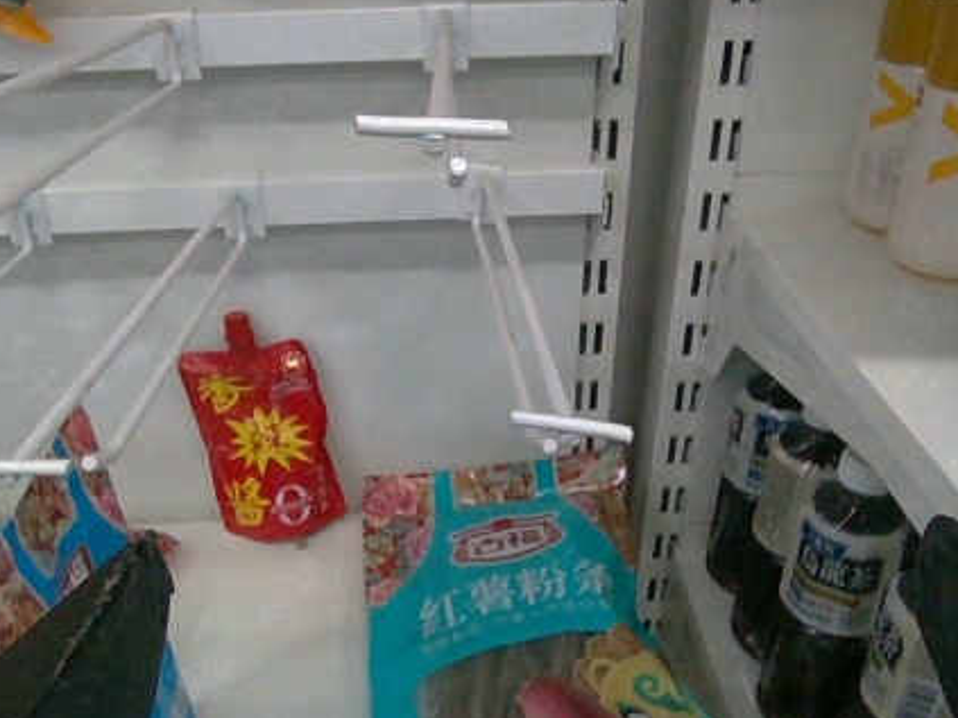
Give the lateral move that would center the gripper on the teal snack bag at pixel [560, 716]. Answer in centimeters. 4.9cm to the right to line up with the teal snack bag at pixel [560, 716].
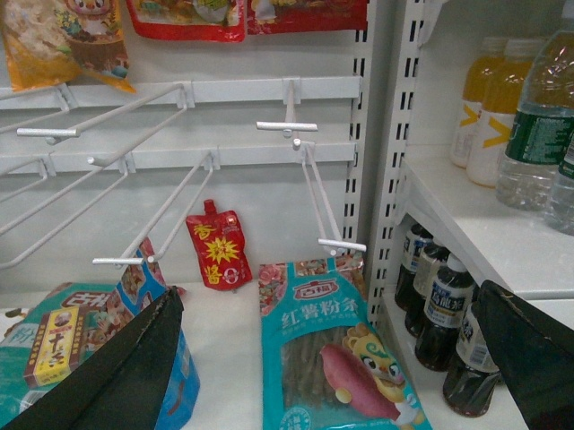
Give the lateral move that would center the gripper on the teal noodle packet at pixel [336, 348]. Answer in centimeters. 5.1cm to the right to line up with the teal noodle packet at pixel [336, 348].
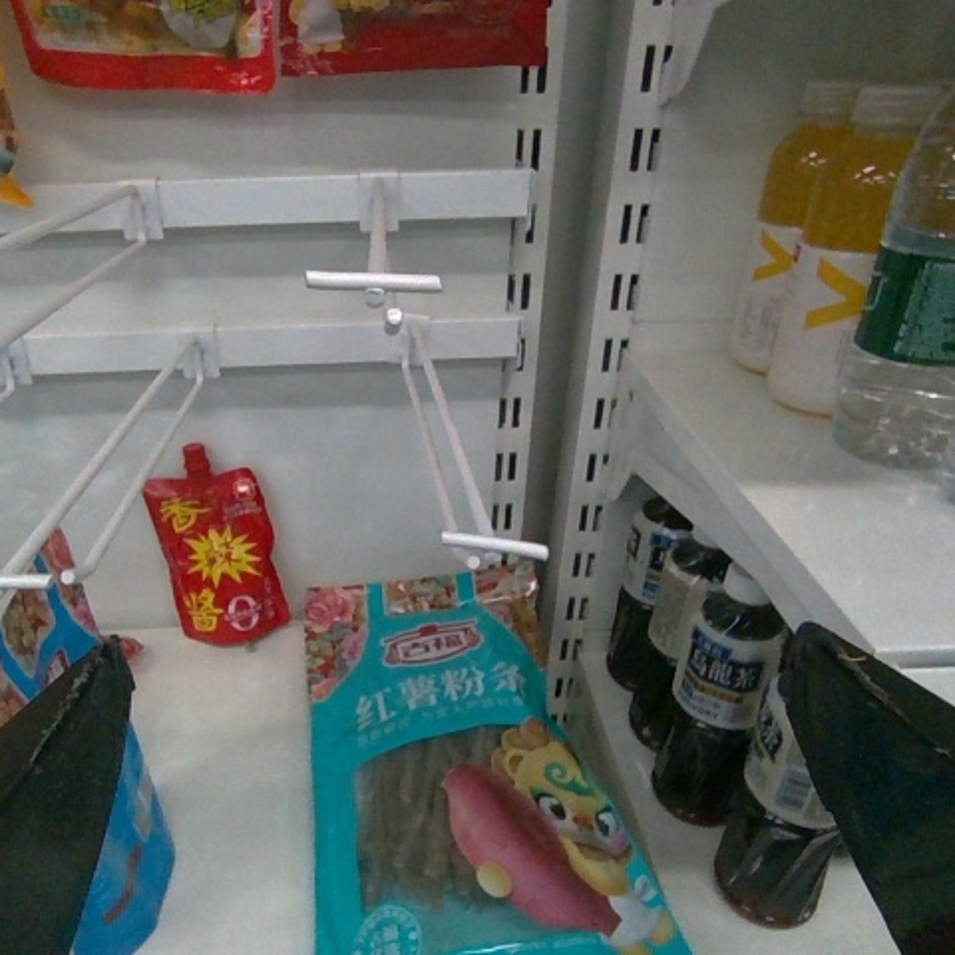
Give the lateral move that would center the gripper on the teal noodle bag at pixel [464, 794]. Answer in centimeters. 4.3cm to the right to line up with the teal noodle bag at pixel [464, 794].
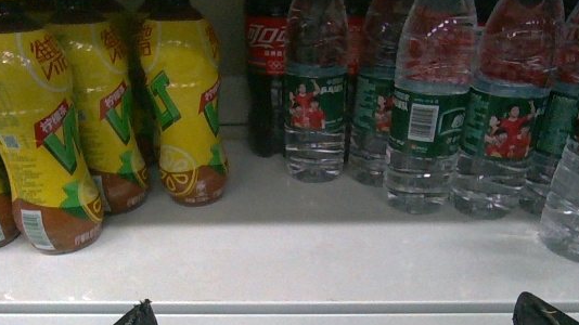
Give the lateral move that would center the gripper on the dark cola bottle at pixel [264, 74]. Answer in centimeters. 3.7cm to the left to line up with the dark cola bottle at pixel [264, 74].
